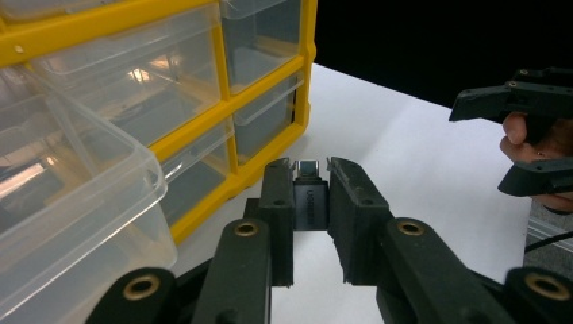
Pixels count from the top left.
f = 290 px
Find the small black adapter. Give the pixel, then the depth in centimetres. It may not be in the frame, in which case answer can't see it.

x=311, y=199, 8.9 cm

Let me know how far beyond point x=79, y=254 point x=104, y=41 sits along the viewing direction.

7.0 cm

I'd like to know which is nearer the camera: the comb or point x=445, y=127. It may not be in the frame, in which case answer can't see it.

can't see it

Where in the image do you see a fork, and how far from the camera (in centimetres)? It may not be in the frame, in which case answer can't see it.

can't see it

How far is point x=447, y=130 to point x=280, y=31?

30.5 cm

